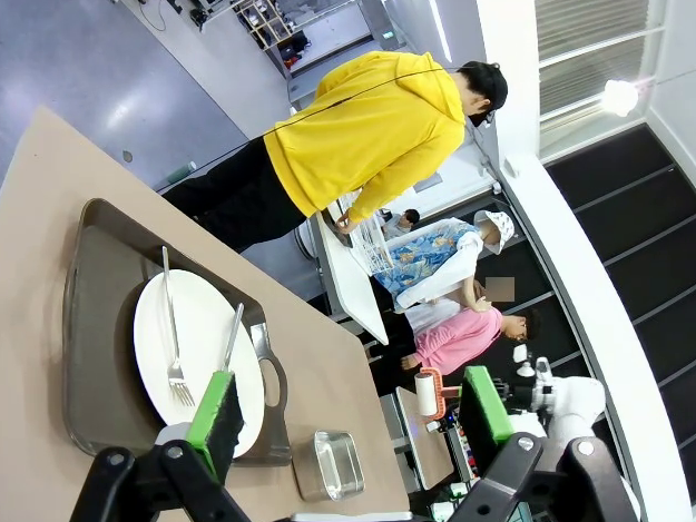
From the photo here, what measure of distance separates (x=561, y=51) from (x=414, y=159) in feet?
9.54

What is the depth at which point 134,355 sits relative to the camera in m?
0.40

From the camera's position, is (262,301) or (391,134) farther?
(391,134)

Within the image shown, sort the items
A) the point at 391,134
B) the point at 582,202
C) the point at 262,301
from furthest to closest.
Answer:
the point at 582,202 → the point at 391,134 → the point at 262,301

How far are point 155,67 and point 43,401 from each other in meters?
2.74

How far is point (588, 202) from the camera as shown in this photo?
3.54 metres

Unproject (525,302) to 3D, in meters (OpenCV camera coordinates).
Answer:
(1.722, 0.396, 3.669)

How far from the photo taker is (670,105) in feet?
9.66

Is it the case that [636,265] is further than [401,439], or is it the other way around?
[636,265]

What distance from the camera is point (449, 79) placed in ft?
3.95

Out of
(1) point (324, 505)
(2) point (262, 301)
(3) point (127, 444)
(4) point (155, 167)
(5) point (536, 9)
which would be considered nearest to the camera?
(3) point (127, 444)

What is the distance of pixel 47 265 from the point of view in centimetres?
32.9

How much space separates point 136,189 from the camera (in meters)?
0.52

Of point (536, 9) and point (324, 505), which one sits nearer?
point (324, 505)

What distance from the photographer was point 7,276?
0.28 metres

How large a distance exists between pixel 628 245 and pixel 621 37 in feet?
6.61

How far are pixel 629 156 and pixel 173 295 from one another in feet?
14.97

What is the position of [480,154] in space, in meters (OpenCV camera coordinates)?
(1.509, -1.220, 4.340)

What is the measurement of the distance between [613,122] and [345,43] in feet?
11.99

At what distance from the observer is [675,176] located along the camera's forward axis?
3.19m

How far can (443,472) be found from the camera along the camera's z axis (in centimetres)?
236.9

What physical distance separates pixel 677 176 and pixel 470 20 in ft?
8.99

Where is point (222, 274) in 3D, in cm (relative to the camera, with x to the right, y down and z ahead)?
(-21.5, 2.2, 66.9)
